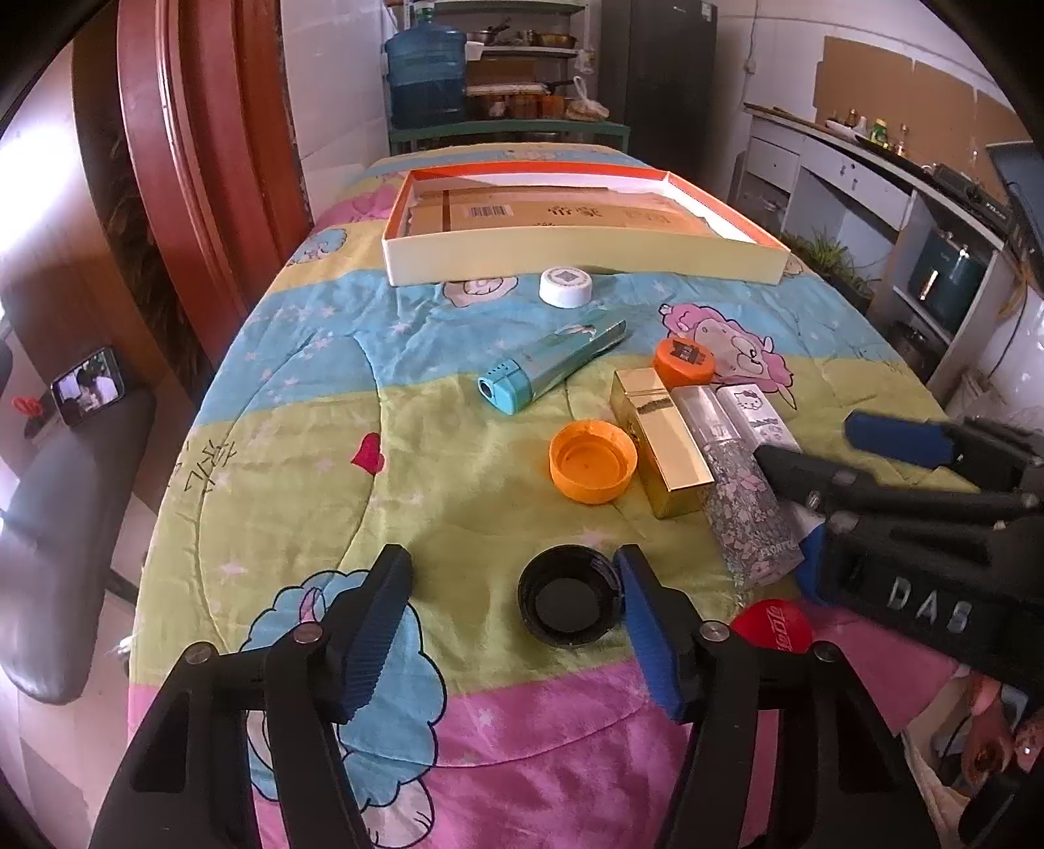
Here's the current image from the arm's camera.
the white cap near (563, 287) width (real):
1 inch
